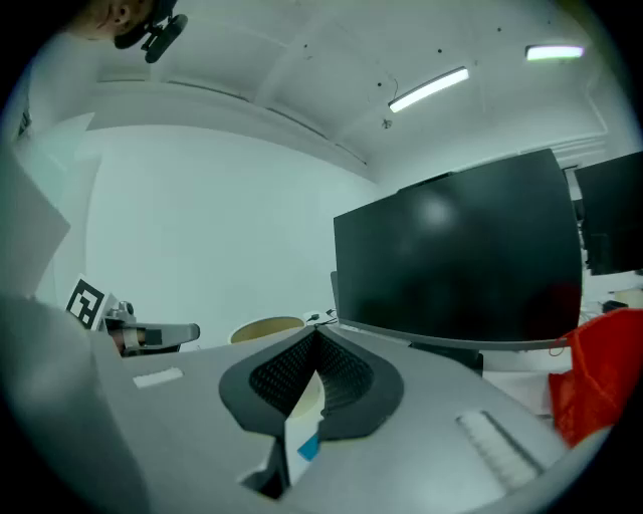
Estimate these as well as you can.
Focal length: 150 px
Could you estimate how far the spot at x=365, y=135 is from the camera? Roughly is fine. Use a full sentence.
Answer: The range from the camera to the spot at x=365, y=135 is 8 feet.
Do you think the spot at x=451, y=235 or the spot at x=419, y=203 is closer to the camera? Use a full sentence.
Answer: Between the spot at x=451, y=235 and the spot at x=419, y=203, the one that comes first in depth is the spot at x=451, y=235.
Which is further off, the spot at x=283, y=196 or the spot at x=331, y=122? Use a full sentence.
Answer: Depth comparison of the spot at x=283, y=196 and the spot at x=331, y=122: the farther is the spot at x=331, y=122.
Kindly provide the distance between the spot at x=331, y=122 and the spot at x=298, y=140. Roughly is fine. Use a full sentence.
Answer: distance from the spot at x=331, y=122 to the spot at x=298, y=140 is roughly 3 feet
